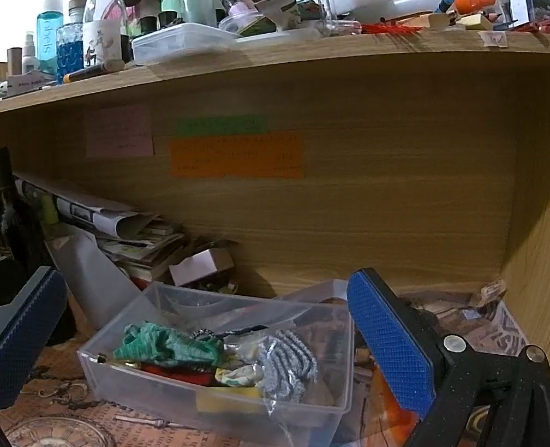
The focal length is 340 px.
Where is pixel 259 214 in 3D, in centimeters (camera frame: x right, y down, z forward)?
(-2.3, -1.3, 50.1)

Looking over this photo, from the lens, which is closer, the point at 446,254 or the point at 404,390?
the point at 404,390

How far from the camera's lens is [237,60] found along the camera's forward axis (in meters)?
0.223

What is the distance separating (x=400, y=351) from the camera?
83 millimetres

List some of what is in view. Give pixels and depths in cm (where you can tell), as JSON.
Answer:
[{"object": "clear plastic box", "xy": [105, 373]}, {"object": "green striped cloth", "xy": [168, 343], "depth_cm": 30.9}]

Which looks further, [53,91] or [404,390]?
[53,91]

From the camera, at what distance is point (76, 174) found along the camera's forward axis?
0.556m

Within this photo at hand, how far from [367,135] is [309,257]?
19.6 cm

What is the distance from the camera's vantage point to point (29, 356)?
2.62 inches

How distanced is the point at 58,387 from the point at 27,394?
0.136 ft

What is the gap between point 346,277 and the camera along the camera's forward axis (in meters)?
0.503

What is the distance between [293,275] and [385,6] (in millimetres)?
395

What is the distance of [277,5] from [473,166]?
353mm

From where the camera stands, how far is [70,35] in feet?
0.948

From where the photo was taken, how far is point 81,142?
531 mm

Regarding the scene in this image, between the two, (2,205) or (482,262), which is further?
(482,262)

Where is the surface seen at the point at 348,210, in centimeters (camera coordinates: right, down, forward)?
(10.5, -1.6, 46.8)

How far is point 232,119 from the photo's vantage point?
1.509 ft
